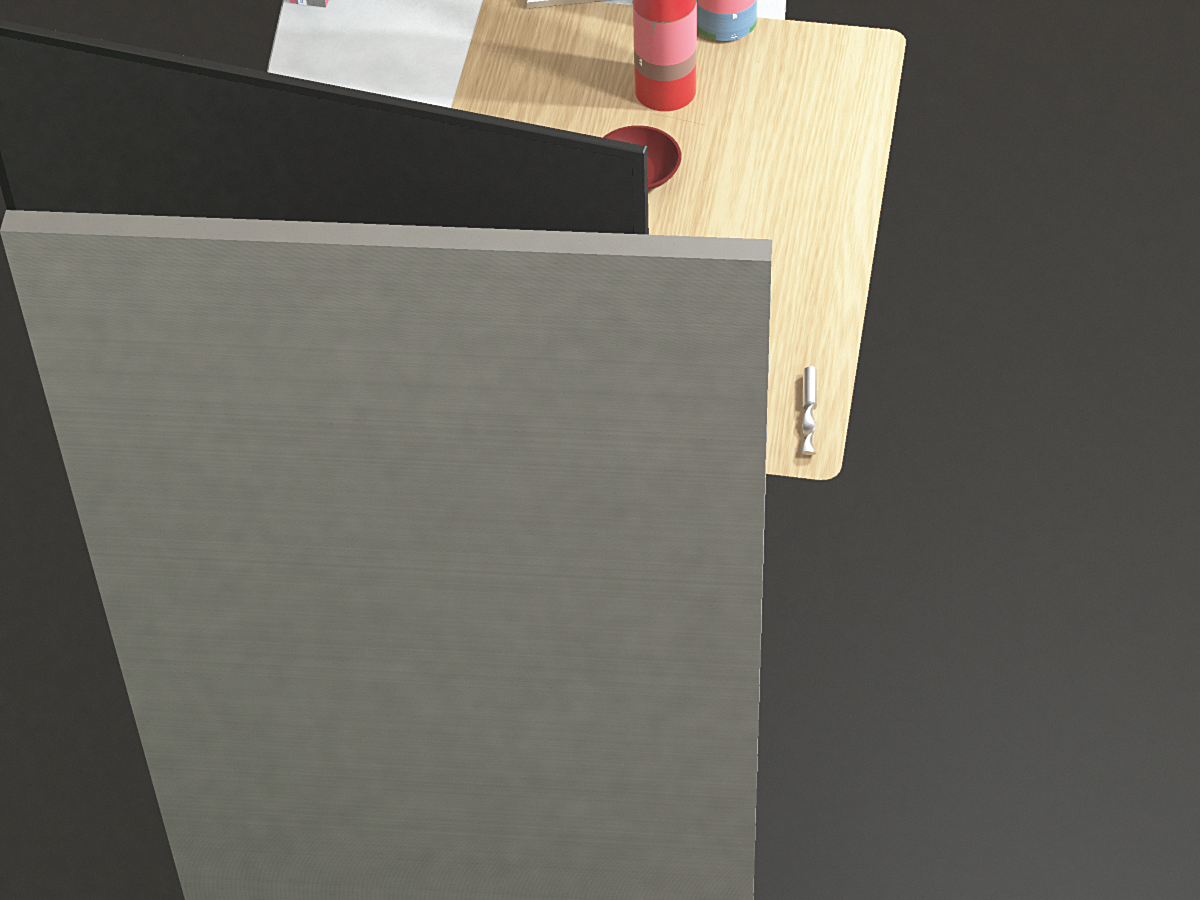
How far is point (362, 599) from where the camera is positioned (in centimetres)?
222.0

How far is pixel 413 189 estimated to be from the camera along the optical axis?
82.88 inches

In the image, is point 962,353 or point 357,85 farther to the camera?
point 962,353

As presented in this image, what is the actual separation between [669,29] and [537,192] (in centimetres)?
61.9

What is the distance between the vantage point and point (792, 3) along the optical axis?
12.838ft

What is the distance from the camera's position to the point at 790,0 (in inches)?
154.22

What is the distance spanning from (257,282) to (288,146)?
0.668ft

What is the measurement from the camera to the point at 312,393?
2.029 metres

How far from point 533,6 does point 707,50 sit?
0.606 feet

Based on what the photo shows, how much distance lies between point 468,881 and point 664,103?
76.6 cm

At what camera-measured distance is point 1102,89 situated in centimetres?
378.7

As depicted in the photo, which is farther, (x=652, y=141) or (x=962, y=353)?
(x=962, y=353)

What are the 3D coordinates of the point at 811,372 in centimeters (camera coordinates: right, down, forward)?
(18.7, -6.9, 248.7)

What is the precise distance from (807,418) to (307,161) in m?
0.560

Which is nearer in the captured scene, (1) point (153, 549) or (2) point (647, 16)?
(1) point (153, 549)

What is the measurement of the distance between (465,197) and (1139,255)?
1.694 metres

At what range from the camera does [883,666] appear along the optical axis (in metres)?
3.198

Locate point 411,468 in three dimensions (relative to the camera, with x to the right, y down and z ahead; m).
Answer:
(-0.140, 0.014, 2.087)

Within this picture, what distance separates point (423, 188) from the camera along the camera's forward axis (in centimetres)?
210.1

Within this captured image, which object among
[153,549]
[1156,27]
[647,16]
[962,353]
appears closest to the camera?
[153,549]

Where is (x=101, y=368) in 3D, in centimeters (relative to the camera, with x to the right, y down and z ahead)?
(-35.9, -5.9, 202.6)

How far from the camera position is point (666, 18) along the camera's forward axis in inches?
103.50

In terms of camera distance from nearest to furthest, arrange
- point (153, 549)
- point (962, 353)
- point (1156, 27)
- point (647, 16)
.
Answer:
point (153, 549) < point (647, 16) < point (962, 353) < point (1156, 27)
